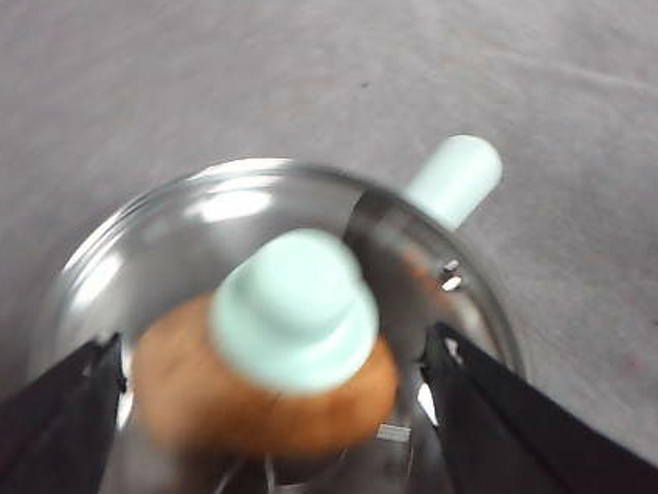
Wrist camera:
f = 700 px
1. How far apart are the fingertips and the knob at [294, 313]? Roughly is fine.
approx. 3 inches
